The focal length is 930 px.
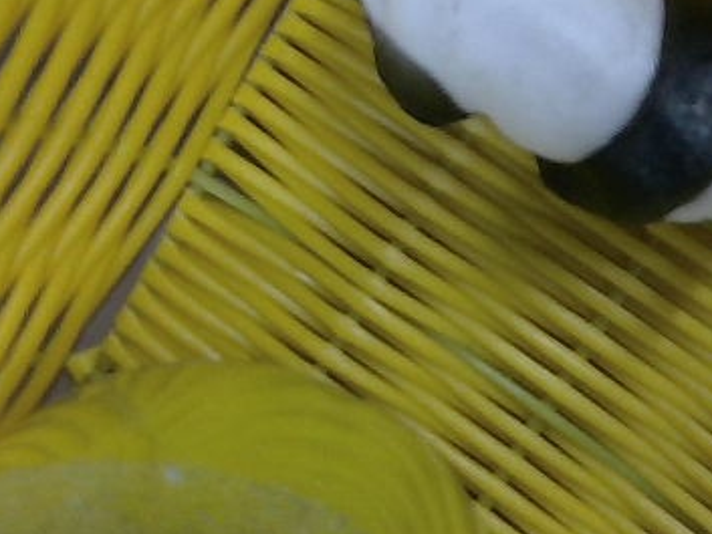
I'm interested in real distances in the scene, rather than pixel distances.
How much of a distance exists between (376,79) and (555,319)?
2.04 inches

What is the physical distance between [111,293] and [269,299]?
0.099 ft

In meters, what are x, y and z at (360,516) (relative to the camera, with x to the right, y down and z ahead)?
(0.001, 0.034, 0.130)

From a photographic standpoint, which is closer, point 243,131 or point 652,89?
point 652,89

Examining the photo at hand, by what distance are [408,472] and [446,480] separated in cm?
1.3

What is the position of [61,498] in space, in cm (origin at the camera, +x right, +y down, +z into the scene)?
(-3.8, 3.0, 12.8)

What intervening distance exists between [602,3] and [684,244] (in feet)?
0.180

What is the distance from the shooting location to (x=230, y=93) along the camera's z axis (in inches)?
6.49

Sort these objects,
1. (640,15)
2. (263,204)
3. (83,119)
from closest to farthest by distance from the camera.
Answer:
(640,15) < (83,119) < (263,204)

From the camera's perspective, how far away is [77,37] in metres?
0.138

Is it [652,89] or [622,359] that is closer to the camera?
[652,89]

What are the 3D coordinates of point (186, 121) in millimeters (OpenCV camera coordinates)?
(-29, -25, 162)

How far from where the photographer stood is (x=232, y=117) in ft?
0.544

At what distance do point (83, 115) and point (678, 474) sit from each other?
0.115m

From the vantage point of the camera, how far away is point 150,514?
0.413 ft

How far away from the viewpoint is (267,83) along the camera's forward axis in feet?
0.536

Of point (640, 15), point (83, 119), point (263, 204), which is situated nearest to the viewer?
point (640, 15)

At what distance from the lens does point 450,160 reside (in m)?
0.160

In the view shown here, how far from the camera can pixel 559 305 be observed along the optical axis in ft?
0.521

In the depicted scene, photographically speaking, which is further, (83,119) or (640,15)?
(83,119)

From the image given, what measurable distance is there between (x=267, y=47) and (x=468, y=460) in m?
0.081

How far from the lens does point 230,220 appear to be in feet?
0.554

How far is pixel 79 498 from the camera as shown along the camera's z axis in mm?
127
